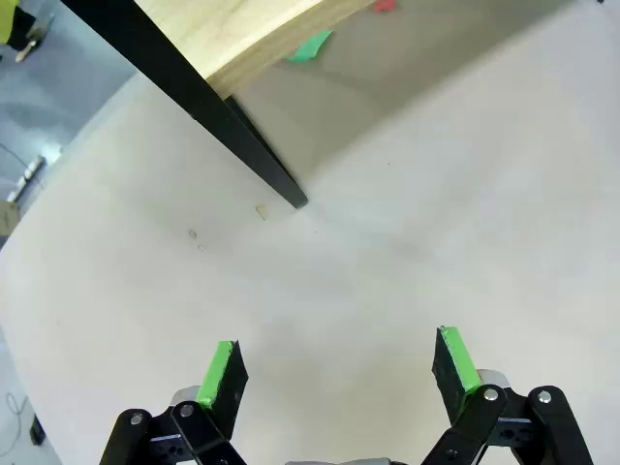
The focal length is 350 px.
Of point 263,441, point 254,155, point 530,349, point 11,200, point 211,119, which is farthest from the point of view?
point 11,200

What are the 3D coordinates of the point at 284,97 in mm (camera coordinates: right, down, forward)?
(-24, -114, 270)

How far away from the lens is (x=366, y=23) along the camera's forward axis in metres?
0.266

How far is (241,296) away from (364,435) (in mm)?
137

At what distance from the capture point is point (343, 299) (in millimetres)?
242

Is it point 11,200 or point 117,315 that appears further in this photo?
point 11,200

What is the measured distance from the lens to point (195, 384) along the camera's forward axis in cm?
25.3

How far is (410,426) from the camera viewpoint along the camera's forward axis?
0.221 metres

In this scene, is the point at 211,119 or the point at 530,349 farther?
the point at 530,349

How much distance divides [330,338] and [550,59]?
0.301 metres

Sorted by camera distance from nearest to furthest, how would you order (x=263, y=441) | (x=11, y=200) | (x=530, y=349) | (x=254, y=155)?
(x=254, y=155), (x=530, y=349), (x=263, y=441), (x=11, y=200)

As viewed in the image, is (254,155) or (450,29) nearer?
(254,155)

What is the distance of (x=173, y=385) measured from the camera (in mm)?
257

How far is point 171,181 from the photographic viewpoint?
10.97 inches

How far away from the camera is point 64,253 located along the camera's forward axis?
29.6cm

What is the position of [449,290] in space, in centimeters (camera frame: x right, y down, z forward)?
(9.4, 3.6, 22.9)

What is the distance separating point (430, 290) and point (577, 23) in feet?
1.013

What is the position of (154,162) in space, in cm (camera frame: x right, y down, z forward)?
(-14.1, -6.7, 28.5)

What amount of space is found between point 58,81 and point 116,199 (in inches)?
83.14

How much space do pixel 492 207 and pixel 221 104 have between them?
0.659 feet

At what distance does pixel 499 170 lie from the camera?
0.231 meters

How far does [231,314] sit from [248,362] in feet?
0.127

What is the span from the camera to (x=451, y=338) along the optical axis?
12.3 centimetres
